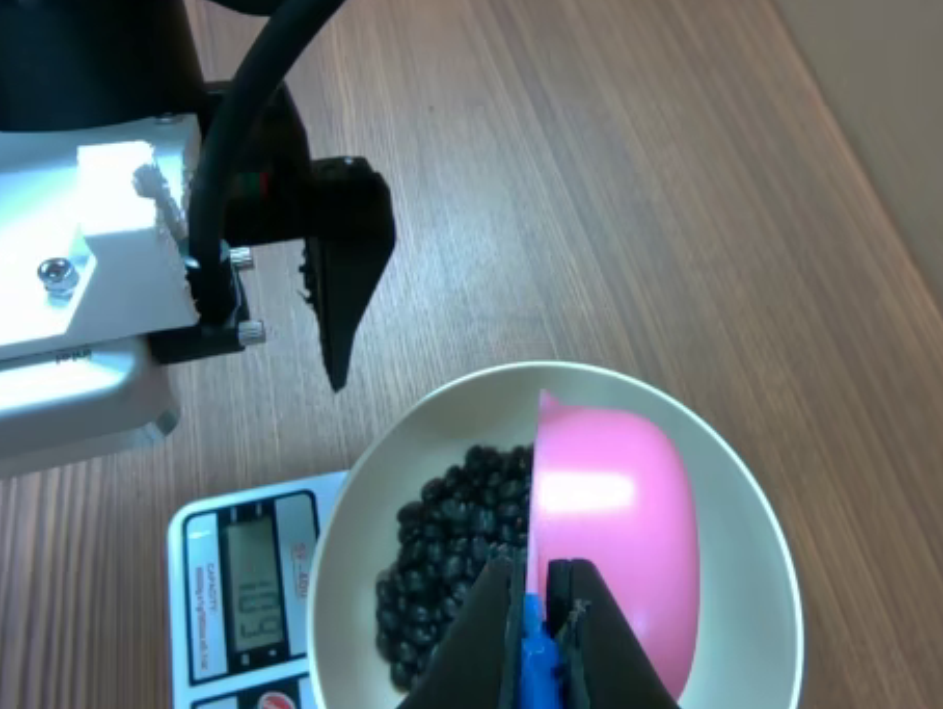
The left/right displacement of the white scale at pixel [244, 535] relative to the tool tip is 128 mm left.
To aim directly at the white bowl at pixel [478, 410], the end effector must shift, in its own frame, down.
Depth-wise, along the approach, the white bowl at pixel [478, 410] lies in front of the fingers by 159 mm.
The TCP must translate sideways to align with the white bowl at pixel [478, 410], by 26 mm left.
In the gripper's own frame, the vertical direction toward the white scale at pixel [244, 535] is down.
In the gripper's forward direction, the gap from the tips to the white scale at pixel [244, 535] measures 152 mm.
